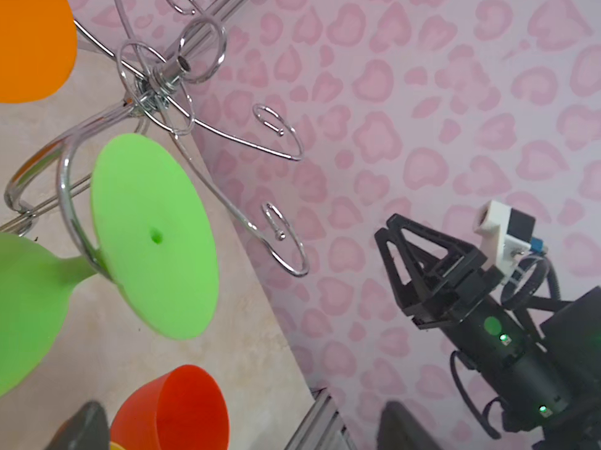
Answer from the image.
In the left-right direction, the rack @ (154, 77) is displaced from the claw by 4 centimeters left.
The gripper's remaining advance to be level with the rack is 16 centimeters.
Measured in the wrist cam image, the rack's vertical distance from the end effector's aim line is 4 centimeters up.
